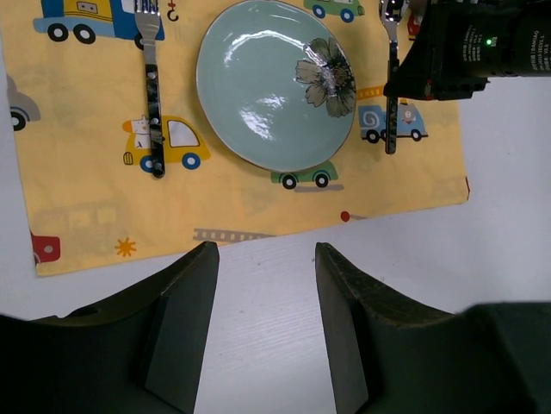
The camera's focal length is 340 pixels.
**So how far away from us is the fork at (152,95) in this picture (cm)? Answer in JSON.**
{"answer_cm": 34.4}

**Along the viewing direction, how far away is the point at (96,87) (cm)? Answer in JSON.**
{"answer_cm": 33.1}

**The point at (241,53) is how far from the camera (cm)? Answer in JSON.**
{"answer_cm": 38.1}

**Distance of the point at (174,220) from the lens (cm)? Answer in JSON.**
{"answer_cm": 35.6}

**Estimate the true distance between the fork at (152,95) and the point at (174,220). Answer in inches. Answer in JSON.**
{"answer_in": 5.1}

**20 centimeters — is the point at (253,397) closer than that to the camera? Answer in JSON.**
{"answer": false}

